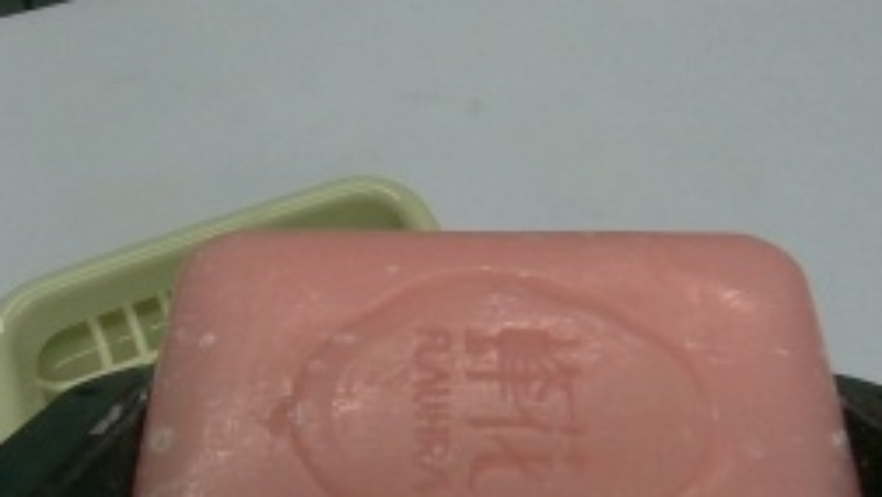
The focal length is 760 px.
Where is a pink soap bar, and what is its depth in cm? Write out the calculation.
Pixel: (498, 481)
Endpoints: (143, 459), (853, 466)
Apparent size = √((853 - 143)² + (466 - 459)²) = 710 px
Actual size ≈ 7.3 cm
Distance from the camera = focal length · actual size / apparent size = 760 · 7.3 / 710 = 7.8 cm
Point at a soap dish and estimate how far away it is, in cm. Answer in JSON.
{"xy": [71, 330], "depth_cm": 20.3}
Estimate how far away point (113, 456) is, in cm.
7.7
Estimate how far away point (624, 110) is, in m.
0.274
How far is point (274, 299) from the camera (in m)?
0.085
